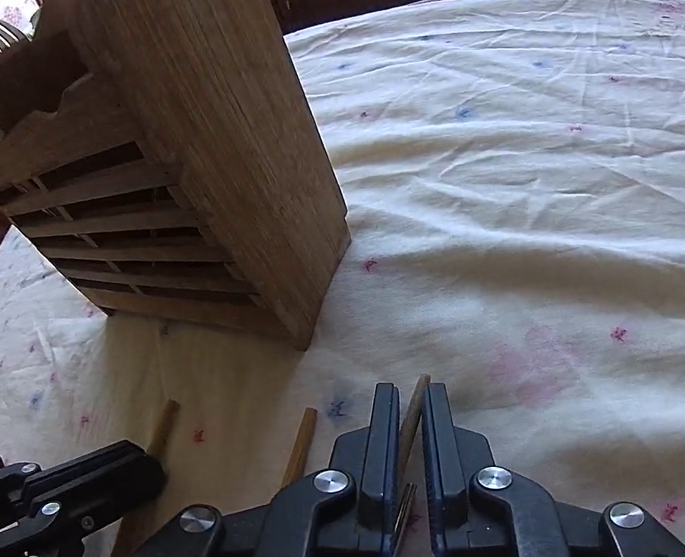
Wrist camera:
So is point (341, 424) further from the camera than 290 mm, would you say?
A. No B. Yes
A.
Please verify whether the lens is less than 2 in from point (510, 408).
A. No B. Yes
A.
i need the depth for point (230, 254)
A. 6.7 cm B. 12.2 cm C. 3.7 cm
B.
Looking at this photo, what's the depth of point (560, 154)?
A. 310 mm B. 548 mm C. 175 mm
C.
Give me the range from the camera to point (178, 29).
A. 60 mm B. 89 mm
B.
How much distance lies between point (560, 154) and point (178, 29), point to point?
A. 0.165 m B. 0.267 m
A.
